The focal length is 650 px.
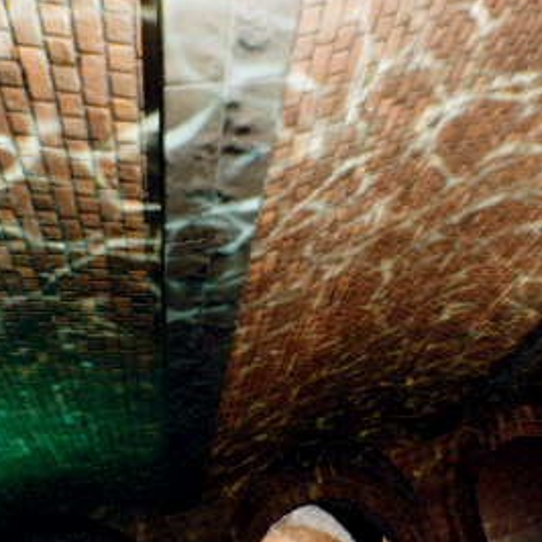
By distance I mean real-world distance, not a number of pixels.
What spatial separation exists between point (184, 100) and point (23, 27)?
0.69 meters

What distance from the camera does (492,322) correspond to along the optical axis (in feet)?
27.1

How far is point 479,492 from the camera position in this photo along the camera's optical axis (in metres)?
19.6

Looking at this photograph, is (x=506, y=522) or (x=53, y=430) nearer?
(x=53, y=430)

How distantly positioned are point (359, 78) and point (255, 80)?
2.71ft

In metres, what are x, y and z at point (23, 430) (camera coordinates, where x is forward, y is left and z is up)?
(7.22, 2.61, -1.75)

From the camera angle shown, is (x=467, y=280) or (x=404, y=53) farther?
(x=467, y=280)

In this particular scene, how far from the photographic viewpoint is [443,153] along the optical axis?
490 centimetres

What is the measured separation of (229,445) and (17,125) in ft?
22.2

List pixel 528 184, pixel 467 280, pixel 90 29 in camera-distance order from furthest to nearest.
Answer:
1. pixel 467 280
2. pixel 528 184
3. pixel 90 29

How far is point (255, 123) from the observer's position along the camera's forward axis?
11.1ft

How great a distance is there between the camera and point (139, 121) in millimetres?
3423

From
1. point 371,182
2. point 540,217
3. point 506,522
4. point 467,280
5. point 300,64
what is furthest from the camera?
point 506,522

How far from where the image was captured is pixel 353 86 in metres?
3.76

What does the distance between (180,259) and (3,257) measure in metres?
1.11

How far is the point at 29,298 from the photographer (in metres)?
4.86

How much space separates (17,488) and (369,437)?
609 cm

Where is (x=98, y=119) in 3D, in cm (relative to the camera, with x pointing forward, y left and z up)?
(341, 81, 72)

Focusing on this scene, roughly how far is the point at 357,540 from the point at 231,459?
8.75m

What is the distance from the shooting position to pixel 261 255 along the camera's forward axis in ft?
16.1

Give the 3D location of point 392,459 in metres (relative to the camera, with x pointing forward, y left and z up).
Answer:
(12.49, -2.45, -3.79)

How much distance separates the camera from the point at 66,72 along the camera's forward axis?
124 inches

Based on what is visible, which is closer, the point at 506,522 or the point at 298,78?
the point at 298,78
